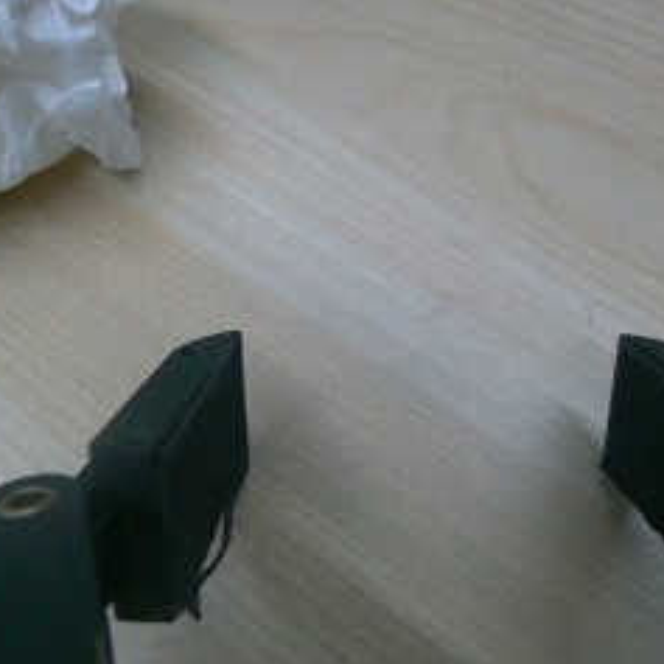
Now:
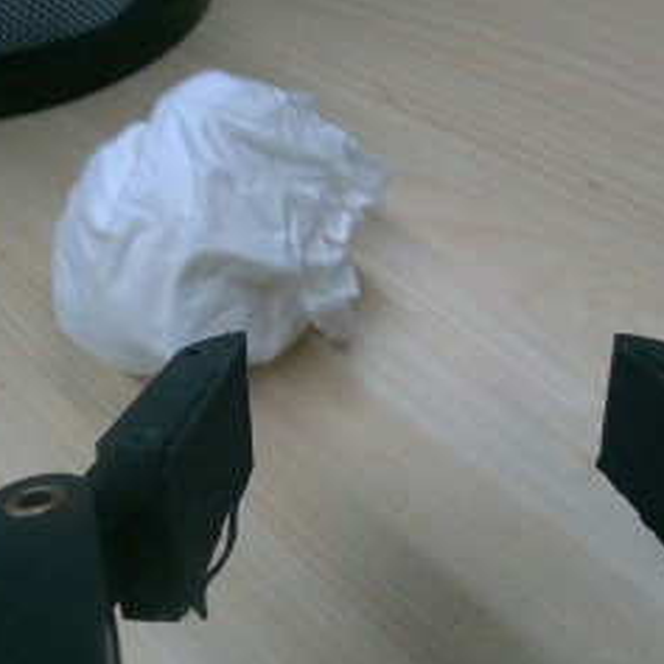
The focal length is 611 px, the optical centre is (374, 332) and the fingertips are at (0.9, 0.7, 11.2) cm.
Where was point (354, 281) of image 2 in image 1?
[119, 76]
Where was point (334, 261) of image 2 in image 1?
[78, 40]
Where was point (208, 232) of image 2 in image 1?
out of view
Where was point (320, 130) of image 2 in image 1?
out of view
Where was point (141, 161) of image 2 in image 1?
out of view
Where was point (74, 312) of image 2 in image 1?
out of view
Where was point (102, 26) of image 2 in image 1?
out of view
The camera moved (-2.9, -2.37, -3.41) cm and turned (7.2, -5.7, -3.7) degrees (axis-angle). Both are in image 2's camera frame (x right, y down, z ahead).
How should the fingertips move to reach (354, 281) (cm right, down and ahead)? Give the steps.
In image 1: (119, 76)
Lens distortion: small
Without the rotation = (119, 76) rotated by (-7.2, 5.7, 3.7) degrees = (210, 156)
Parallax in x = 210 - 354 = -144 px
Pixels from centre = 210 - 374 = -164 px
Depth = (focal length · move right - pixels from centre · move ahead) / parallax = (611 · (-2.9) - (-164) · (-3.41)) / (-144) = (-1771.9 - 559.24) / (-144) = -2331.14 / (-144) = 16.2 cm
Right of the camera = (x - centre x) · depth / focal length = (354 - 374) · 16.2 / 611 = -0.5 cm
Down from the camera = (y - centre y) · depth / focal length = (281 - 332) · 16.2 / 611 = -1.4 cm
Offset = (right, down, depth) - fingertips = (-0.5, -1.4, 16.2) - (0.9, 0.7, 11.2) = (-1.4, -2.1, 5.0) cm
Would the fingertips close on that exact spot? no
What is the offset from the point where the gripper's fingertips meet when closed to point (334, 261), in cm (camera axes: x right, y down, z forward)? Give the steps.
In image 1: (78, 40)
Lens distortion: small
Without the rotation = (78, 40) rotated by (-7.2, 5.7, 3.7) degrees = (177, 124)
Parallax in x = 177 - 334 = -157 px
Pixels from centre = 177 - 374 = -197 px
Depth = (focal length · move right - pixels from centre · move ahead) / parallax = (611 · (-2.9) - (-197) · (-3.41)) / (-157) = (-1771.9 - 671.77) / (-157) = -2443.67 / (-157) = 15.6 cm
Right of the camera = (x - centre x) · depth / focal length = (334 - 374) · 15.6 / 611 = -1.0 cm
Down from the camera = (y - centre y) · depth / focal length = (261 - 332) · 15.6 / 611 = -1.8 cm
Offset = (right, down, depth) - fingertips = (-1.0, -1.8, 15.6) - (0.9, 0.7, 11.2) = (-1.9, -2.5, 4.4) cm
Would the fingertips close on that exact spot? no
